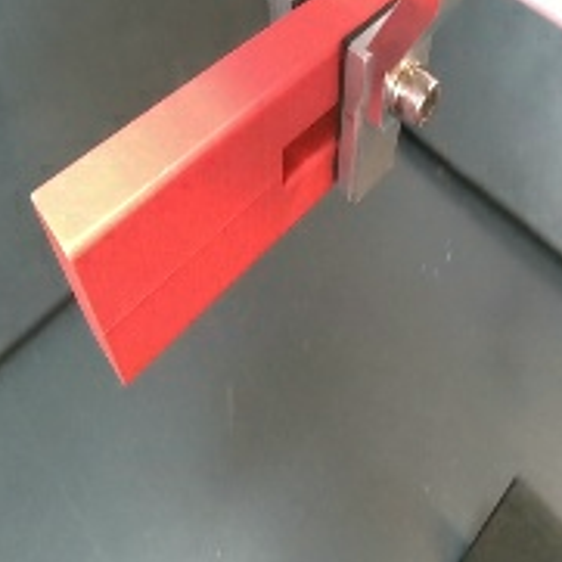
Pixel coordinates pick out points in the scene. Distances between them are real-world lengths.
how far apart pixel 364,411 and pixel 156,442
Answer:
about 10.2 cm
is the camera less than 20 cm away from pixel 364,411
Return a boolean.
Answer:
false
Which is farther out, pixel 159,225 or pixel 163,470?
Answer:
pixel 163,470
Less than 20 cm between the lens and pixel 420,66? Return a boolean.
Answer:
true
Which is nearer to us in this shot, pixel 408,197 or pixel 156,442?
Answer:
pixel 156,442
